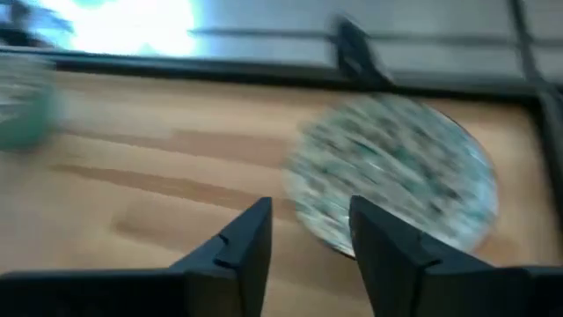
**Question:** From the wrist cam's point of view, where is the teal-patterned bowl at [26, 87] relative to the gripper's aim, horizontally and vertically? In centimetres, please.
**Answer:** 32 left / 2 up

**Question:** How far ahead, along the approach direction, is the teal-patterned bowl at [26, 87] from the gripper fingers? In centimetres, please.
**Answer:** 25

